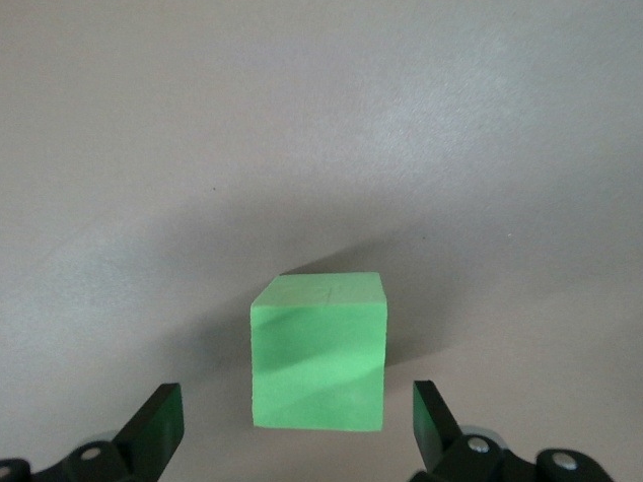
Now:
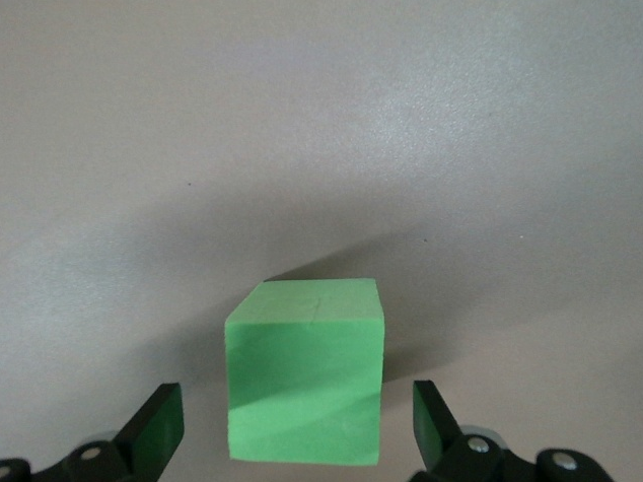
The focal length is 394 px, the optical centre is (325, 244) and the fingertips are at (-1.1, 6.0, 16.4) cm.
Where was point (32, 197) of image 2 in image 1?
[75, 200]
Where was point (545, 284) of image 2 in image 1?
[531, 277]
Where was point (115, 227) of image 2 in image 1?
[147, 227]
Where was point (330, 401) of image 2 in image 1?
[340, 375]
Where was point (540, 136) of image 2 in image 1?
[524, 146]
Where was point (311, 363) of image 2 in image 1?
[324, 341]
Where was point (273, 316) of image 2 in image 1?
[291, 302]
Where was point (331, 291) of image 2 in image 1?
[340, 282]
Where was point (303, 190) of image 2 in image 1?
[315, 194]
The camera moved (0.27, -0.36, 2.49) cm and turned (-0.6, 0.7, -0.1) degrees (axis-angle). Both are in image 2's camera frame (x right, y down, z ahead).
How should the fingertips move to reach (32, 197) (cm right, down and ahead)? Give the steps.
Match in image 1: (75, 200)
Lens distortion: small
Corrected for the turn = (75, 200) rotated by (0.6, -0.7, 0.1) degrees = (68, 195)
Parallax in x = 68 - 32 = 36 px
Pixels from centre = 68 - 325 = -257 px
Depth = (focal length × move right - pixels from centre × move ahead) / parallax = (394 × 0.27 - (-257) × 2.49) / 36 = (106.38 - (-639.93)) / 36 = 746.31 / 36 = 20.7 cm
Right of the camera ≈ -15.6 cm
Down from the camera ≈ -2.5 cm
From the fingertips = (right, down, depth) - fingertips = (-15.6, -2.5, 20.7) - (-1.1, 6.0, 16.4) = (-14.5, -8.5, 4.3) cm
Would closing now pinch that exact spot? no
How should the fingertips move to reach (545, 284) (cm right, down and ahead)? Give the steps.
Match in image 1: (531, 277)
Lens distortion: small
Corrected for the turn = (531, 277) rotated by (0.6, -0.7, 0.1) degrees = (525, 273)
Parallax in x = 525 - 545 = -20 px
Pixels from centre = 525 - 325 = 200 px
Depth = (focal length × move right - pixels from centre × move ahead) / parallax = (394 × 0.27 - 200 × 2.49) / (-20) = (106.38 - 498) / (-20) = -391.62 / (-20) = 19.6 cm
Right of the camera ≈ 11.1 cm
Down from the camera ≈ 2.0 cm
From the fingertips = (right, down, depth) - fingertips = (11.1, 2.0, 19.6) - (-1.1, 6.0, 16.4) = (12.2, -4.0, 3.2) cm
Would closing now pinch that exact spot? no
